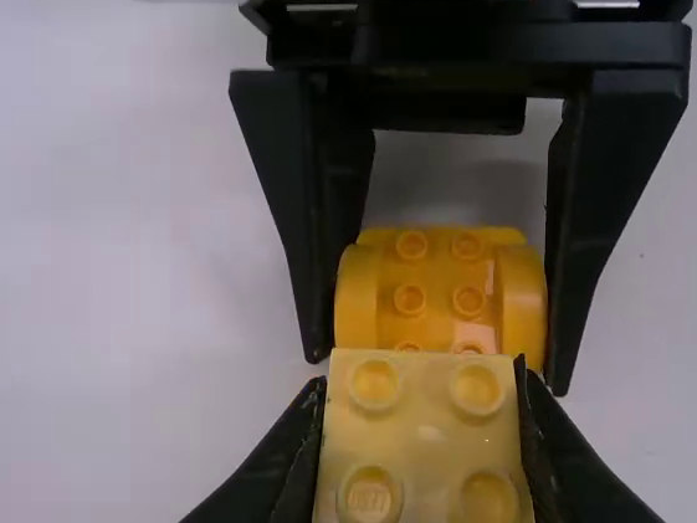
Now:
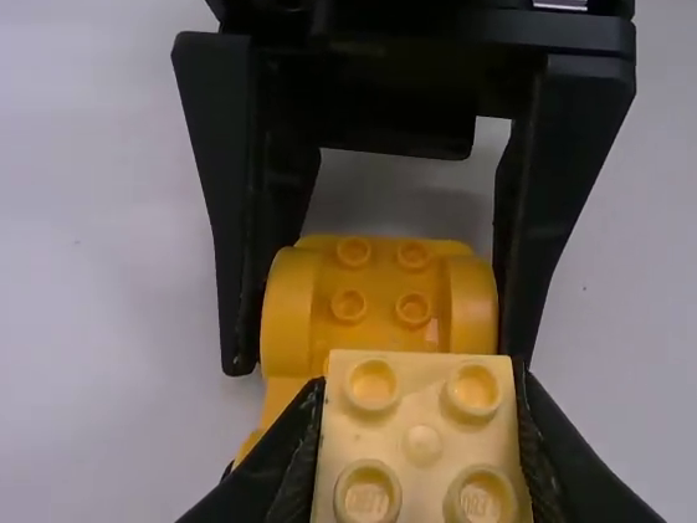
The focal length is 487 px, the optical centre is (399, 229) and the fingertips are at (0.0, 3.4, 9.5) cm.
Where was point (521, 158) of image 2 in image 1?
[567, 162]
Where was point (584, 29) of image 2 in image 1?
[633, 40]
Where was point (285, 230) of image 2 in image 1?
[347, 222]
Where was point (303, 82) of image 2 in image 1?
[355, 87]
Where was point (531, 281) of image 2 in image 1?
[576, 289]
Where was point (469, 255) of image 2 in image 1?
[521, 244]
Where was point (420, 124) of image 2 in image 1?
[472, 111]
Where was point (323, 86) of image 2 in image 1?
[374, 85]
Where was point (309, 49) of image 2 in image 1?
[354, 69]
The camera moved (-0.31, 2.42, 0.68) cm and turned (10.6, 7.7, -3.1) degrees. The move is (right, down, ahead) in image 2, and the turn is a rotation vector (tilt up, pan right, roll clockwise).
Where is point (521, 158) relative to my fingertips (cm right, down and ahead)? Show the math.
Match in image 1: (567, 162)
Lens distortion: small
Without the rotation = (567, 162) rotated by (-10.6, -7.7, 3.1) degrees = (496, 260)
Disparity in y = 260 - 158 = 102 px
Pixels from centre = 260 - 229 = 31 px
Depth = (focal length * move down - pixels from centre * move ahead) / disparity = (487 * 2.42 - 31 * 0.68) / 102 = (1178.54 - 21.08) / 102 = 1157.46 / 102 = 11.3 cm
Right of the camera = (x - centre x) * depth / focal length = (521 - 399) * 11.3 / 487 = 2.8 cm
Down from the camera = (y - centre y) * depth / focal length = (158 - 229) * 11.3 / 487 = -1.6 cm
Offset = (right, down, depth) - fingertips = (2.8, -1.6, 11.3) - (0.0, 3.4, 9.5) = (2.8, -5.0, 1.8) cm
If I closed now, would that point be between the fingertips? no
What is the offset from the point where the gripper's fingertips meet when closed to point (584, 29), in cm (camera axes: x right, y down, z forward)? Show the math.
Match in image 1: (633, 40)
Lens distortion: small
Without the rotation = (633, 40) rotated by (-10.6, -7.7, 3.1) degrees = (554, 154)
Disparity in y = 154 - 29 = 125 px
Pixels from centre = 154 - 229 = -75 px
Depth = (focal length * move down - pixels from centre * move ahead) / disparity = (487 * 2.42 - (-75) * 0.68) / 125 = (1178.54 - (-51)) / 125 = 1229.54 / 125 = 9.8 cm
Right of the camera = (x - centre x) * depth / focal length = (584 - 399) * 9.8 / 487 = 3.7 cm
Down from the camera = (y - centre y) * depth / focal length = (29 - 229) * 9.8 / 487 = -4.0 cm
Offset = (right, down, depth) - fingertips = (3.7, -4.0, 9.8) - (0.0, 3.4, 9.5) = (3.7, -7.4, 0.3) cm
If I closed now, would that point be between the fingertips? no
